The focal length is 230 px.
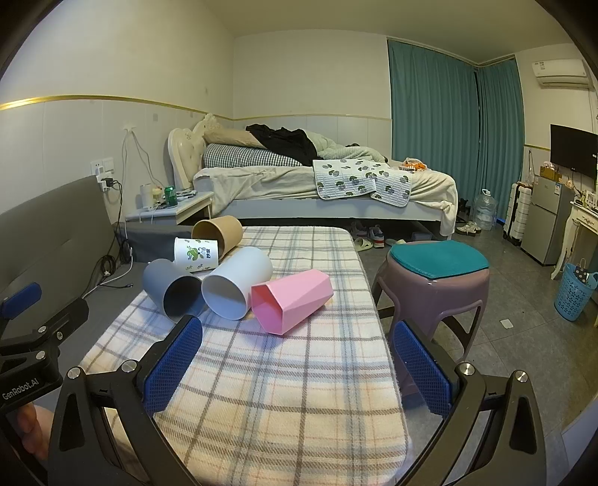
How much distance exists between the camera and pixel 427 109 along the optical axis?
7.833 feet

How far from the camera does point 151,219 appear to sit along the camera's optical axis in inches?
40.62

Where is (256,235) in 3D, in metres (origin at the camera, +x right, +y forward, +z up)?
(-0.108, 0.580, 0.040)

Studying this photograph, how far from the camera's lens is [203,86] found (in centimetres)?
172.9

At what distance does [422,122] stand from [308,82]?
1637mm

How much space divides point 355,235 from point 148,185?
1.511 m

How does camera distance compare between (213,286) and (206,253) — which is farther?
(206,253)

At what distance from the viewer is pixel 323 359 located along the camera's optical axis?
233 mm

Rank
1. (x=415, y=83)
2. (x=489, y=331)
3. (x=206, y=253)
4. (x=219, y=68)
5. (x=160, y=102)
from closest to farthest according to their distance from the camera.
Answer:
(x=206, y=253)
(x=489, y=331)
(x=160, y=102)
(x=219, y=68)
(x=415, y=83)

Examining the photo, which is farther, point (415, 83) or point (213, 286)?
point (415, 83)

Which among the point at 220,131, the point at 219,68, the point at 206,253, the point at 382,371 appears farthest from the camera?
the point at 219,68

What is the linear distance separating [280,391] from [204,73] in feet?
8.656

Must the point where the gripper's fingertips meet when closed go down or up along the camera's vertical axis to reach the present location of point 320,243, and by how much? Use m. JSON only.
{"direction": "up", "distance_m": 0.054}

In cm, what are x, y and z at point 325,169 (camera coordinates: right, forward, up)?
(18.2, 147.6, 54.7)

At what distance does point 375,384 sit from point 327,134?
3013 millimetres

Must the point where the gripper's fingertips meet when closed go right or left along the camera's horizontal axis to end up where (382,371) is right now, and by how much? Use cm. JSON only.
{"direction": "right", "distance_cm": 8.8}

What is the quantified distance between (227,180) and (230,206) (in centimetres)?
18.4

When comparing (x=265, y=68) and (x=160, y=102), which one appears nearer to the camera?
(x=160, y=102)

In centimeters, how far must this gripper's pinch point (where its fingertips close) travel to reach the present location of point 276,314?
14.0

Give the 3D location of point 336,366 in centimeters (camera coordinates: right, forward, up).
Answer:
(4.1, 22.1, -12.3)

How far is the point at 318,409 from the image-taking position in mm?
175

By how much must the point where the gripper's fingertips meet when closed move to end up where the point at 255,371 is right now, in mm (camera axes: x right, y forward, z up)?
(-47, 89, -90)

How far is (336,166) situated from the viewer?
1494 mm

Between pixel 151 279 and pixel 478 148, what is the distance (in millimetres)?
4059

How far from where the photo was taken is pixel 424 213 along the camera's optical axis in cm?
146.8

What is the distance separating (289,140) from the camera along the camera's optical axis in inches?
64.91

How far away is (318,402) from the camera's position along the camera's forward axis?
18.2 cm
